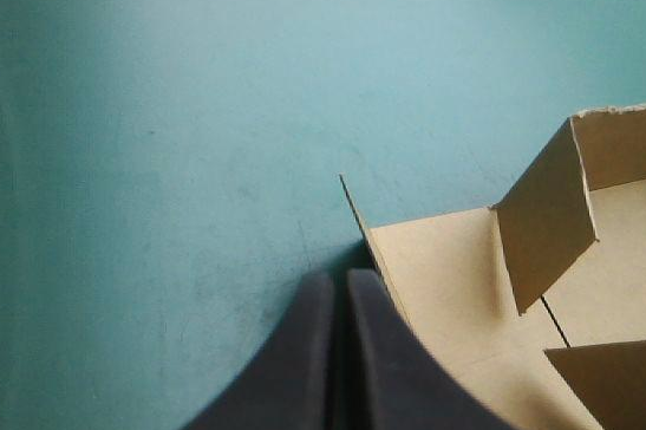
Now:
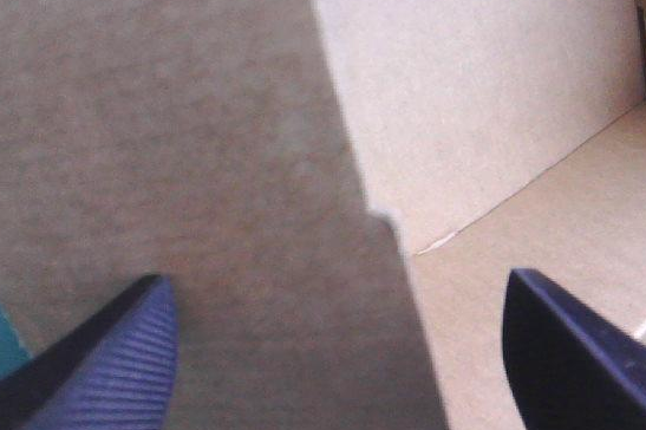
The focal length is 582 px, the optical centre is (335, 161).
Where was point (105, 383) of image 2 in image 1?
on the gripper
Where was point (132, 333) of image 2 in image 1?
on the gripper
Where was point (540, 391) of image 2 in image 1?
on the gripper
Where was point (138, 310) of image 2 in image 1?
on the gripper
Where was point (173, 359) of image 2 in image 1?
on the gripper
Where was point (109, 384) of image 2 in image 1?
on the gripper
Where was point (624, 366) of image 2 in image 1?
on the gripper
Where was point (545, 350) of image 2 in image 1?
on the gripper
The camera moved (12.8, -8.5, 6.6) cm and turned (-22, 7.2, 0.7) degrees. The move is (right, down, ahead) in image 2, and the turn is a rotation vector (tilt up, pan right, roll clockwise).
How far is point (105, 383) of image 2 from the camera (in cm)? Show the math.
Match in image 1: it moves with the camera, so can't triangulate
Depth by eye ≈ 8.7 cm
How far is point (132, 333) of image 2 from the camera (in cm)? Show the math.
Match in image 1: it moves with the camera, so can't triangulate
Depth by eye ≈ 9.6 cm
